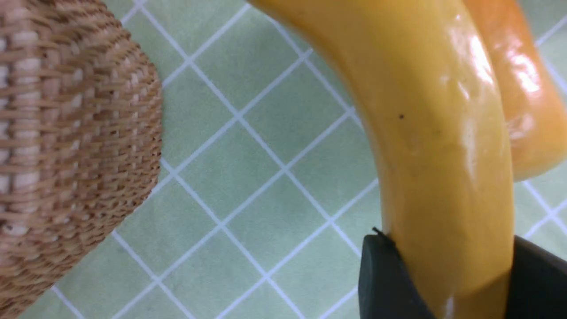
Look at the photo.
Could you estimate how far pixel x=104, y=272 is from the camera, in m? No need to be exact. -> 0.23 m.
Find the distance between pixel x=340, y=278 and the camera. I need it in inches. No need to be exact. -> Roughly 9 in.
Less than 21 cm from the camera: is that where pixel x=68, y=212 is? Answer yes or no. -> yes
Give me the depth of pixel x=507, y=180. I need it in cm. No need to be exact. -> 9 cm from the camera.
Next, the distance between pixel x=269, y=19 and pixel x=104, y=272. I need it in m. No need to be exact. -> approx 0.17 m
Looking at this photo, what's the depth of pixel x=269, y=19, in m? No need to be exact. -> Somewhere near 0.22 m.
